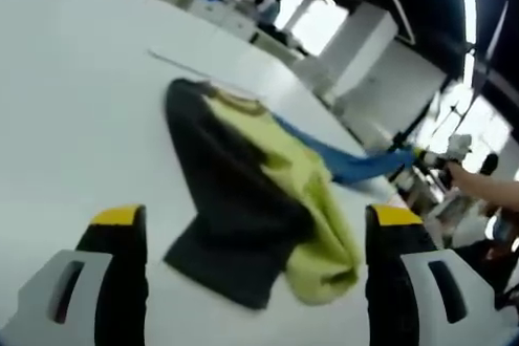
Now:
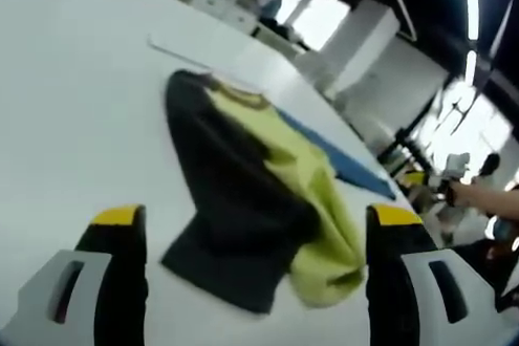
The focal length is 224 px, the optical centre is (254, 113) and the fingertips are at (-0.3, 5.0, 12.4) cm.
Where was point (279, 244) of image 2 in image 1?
[275, 244]
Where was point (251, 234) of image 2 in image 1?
[248, 234]
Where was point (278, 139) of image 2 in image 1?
[274, 145]
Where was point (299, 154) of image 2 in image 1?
[294, 159]
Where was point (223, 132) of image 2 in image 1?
[221, 138]
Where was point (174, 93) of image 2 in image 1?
[173, 101]
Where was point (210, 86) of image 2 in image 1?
[207, 93]
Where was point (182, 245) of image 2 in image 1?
[183, 245]
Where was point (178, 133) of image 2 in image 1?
[179, 138]
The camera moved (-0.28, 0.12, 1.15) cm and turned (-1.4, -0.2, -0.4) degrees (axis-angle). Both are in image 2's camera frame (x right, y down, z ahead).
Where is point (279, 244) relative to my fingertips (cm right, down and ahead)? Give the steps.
Same point in image 1: (275, 244)
Lens distortion: too large to triangulate
Depth by eye ~ 16.9 cm
Right of the camera ~ 2.2 cm
Down from the camera ~ 11.4 cm
From the fingertips = (right, down, depth) - fingertips = (2.2, 11.4, 16.9) - (-0.3, 5.0, 12.4) = (2.5, 6.4, 4.5) cm
Would the fingertips close on that exact spot? no
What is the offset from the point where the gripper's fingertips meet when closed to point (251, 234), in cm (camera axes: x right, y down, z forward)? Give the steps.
Same point in image 1: (248, 234)
Lens distortion: too large to triangulate
Depth by eye ~ 16.2 cm
Right of the camera ~ -0.2 cm
Down from the camera ~ 9.7 cm
From the fingertips = (right, down, depth) - fingertips = (-0.2, 9.7, 16.2) - (-0.3, 5.0, 12.4) = (0.1, 4.7, 3.8) cm
Would the fingertips close on that exact spot? no
